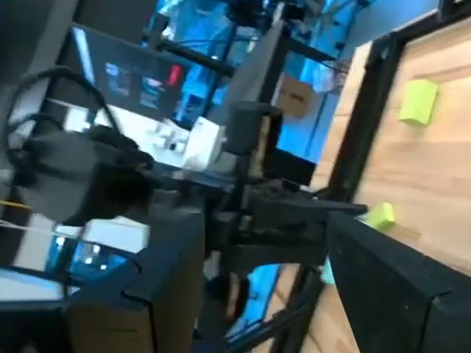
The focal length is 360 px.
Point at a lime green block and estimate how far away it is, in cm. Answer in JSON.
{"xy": [422, 89], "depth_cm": 50.8}
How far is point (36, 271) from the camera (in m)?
3.162
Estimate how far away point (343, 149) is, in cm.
68.0
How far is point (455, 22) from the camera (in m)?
0.522
